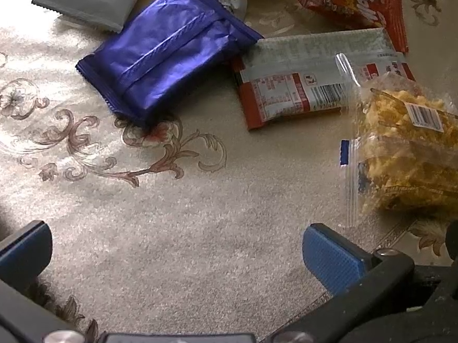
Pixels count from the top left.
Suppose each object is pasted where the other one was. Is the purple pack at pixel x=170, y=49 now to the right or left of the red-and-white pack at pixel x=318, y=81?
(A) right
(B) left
A
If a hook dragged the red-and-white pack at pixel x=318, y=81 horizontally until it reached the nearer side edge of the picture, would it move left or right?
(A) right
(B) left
A
